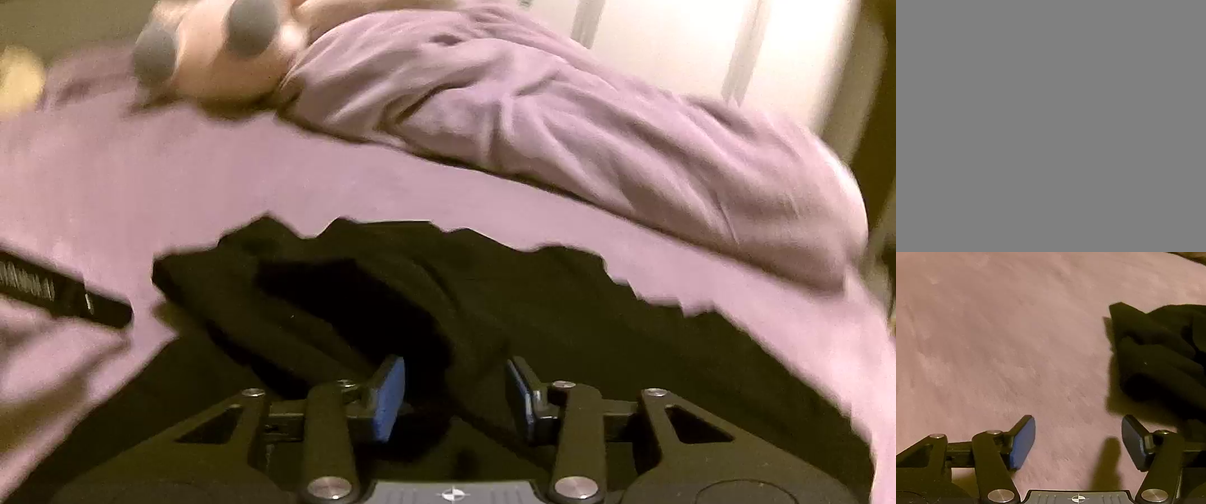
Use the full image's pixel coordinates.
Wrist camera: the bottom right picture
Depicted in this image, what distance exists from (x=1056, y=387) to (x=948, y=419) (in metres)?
0.082

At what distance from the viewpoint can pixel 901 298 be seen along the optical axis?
233 mm

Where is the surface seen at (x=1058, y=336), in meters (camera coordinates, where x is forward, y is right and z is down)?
(0.232, 0.006, -0.038)

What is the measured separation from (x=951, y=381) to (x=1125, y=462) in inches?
5.39

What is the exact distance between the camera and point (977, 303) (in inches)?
9.61

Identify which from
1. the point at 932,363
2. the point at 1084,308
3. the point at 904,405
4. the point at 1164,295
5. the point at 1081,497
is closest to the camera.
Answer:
the point at 1081,497

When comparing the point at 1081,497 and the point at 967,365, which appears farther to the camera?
the point at 967,365

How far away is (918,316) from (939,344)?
4.7 centimetres

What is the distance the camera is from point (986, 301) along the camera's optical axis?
0.249 meters

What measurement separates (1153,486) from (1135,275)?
0.327m

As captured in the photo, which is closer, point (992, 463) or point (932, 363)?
point (992, 463)

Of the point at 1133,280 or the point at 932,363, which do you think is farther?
the point at 1133,280

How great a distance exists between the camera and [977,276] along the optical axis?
0.900ft

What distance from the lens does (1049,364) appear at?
0.209 m

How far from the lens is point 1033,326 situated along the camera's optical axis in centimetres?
23.5

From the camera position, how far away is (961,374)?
19.1cm

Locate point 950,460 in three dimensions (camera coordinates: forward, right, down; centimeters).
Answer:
(9.3, -4.0, 3.2)

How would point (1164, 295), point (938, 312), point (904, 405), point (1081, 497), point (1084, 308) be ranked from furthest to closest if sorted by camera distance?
point (1164, 295)
point (1084, 308)
point (938, 312)
point (904, 405)
point (1081, 497)

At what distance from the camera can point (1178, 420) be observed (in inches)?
6.91

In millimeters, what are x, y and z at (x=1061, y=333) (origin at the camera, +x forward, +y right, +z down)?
(235, 9, -41)

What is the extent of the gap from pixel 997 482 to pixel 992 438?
0.032 metres

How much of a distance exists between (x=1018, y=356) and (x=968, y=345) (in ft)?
0.147

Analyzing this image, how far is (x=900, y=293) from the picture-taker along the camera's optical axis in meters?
0.237
